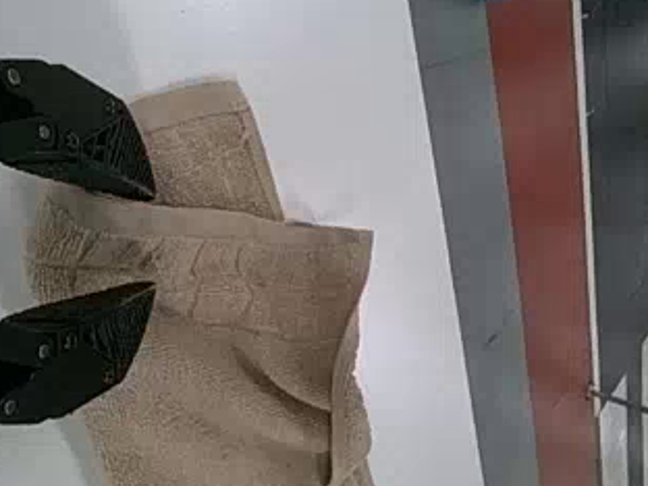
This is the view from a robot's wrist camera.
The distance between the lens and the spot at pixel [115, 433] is 24.0 centimeters.
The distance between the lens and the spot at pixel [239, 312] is 27.3 centimeters.
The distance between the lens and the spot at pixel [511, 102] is 202.4 centimeters.
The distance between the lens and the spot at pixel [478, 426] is 211.2 centimeters.
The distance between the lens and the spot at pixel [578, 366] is 291.2 centimeters.
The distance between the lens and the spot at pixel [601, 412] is 328.3 centimeters.
